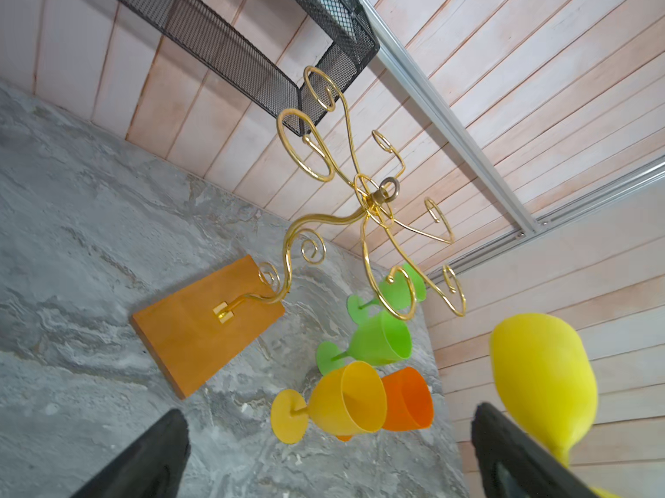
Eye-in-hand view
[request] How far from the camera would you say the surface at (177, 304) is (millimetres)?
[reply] It's about 400 millimetres away.
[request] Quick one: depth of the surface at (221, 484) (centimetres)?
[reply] Somewhere near 35.7 centimetres.
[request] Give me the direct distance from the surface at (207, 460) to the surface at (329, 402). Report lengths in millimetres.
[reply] Roughly 169 millimetres in a straight line.
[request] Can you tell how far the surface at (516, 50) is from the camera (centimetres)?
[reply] The camera is 47.3 centimetres from the surface at (516, 50).
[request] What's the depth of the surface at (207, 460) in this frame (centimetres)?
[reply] It's about 35.9 centimetres away.
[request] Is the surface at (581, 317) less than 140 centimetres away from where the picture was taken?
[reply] Yes.
